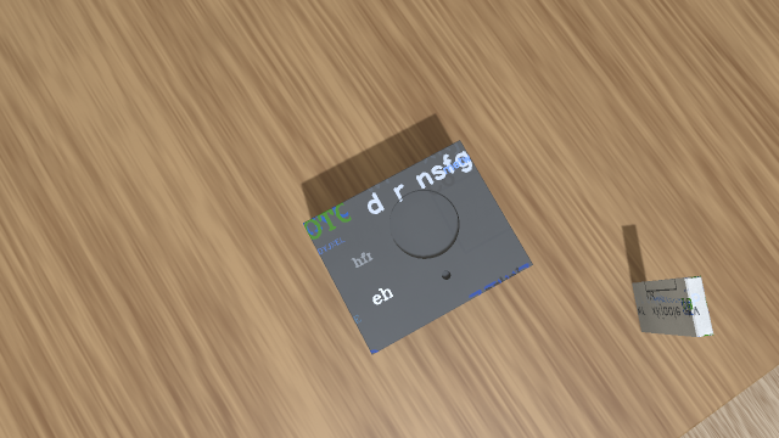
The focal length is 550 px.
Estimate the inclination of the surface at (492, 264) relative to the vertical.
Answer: 90°.
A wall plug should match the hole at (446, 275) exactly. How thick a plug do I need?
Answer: 0.5 cm.
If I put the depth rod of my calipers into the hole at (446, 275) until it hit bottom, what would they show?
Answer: 0.4 cm.
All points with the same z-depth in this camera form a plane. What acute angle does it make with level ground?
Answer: 9°.
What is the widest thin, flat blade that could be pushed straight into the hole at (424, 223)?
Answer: 4.1 cm.
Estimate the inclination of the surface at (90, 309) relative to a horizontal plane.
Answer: 0°.
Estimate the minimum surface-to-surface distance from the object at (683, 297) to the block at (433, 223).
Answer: 8.5 cm.
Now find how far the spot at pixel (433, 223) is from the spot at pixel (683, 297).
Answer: 15.0 cm.
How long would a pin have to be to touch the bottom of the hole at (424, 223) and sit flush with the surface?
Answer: 0.4 cm.
